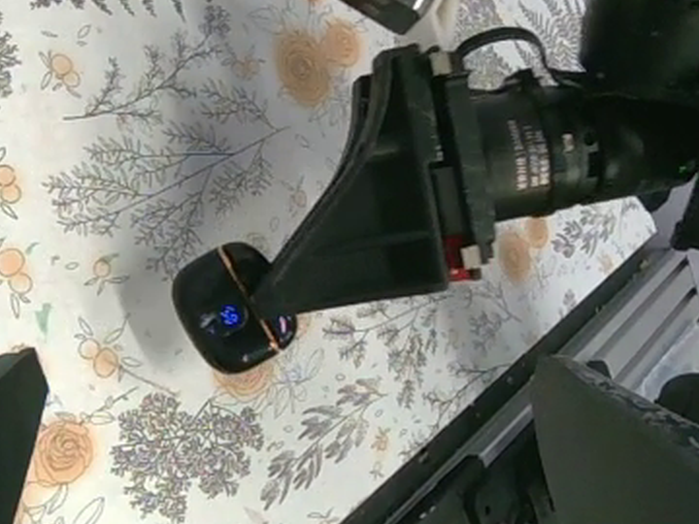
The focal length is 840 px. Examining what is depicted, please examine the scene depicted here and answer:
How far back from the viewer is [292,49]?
1.560 ft

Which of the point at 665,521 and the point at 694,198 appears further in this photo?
the point at 694,198

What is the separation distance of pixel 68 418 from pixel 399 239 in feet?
0.521

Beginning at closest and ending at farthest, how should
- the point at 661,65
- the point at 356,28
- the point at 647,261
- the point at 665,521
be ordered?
1. the point at 665,521
2. the point at 661,65
3. the point at 356,28
4. the point at 647,261

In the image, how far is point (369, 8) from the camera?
0.374 metres

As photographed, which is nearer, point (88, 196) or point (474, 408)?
point (88, 196)

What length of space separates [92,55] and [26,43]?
32 mm

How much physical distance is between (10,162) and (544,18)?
1.589 ft

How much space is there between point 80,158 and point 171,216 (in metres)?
0.053

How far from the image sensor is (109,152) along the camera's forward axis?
0.380 metres

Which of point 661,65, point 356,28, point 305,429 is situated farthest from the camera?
point 356,28

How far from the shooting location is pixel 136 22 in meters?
0.401

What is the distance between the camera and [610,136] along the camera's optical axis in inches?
14.23

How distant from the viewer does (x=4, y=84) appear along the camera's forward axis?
1.141 feet

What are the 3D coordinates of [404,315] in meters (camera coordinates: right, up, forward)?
(0.033, -0.033, 0.513)

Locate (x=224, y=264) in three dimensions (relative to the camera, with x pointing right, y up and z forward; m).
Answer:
(-0.054, -0.001, 0.353)

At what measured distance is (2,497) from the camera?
4.97 inches

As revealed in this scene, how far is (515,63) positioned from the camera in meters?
0.648

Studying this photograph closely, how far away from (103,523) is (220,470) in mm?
65

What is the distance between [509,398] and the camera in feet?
1.905

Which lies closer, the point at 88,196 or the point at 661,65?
the point at 661,65

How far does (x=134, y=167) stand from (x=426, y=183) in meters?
0.142

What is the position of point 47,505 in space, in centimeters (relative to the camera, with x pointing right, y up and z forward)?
(-12.5, -10.0, 33.5)
